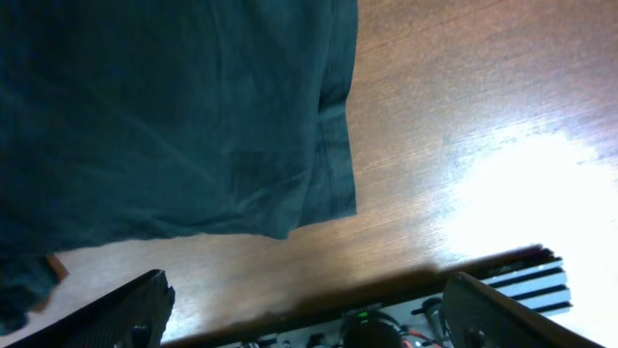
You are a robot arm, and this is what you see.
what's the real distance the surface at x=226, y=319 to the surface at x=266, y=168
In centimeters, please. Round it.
roughly 20cm
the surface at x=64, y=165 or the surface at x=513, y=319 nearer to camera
It's the surface at x=513, y=319.
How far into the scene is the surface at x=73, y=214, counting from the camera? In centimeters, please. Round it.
35cm or so.
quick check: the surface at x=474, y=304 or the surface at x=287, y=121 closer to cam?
The surface at x=474, y=304, I think.
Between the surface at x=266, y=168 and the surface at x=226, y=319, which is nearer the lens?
Should be the surface at x=266, y=168.
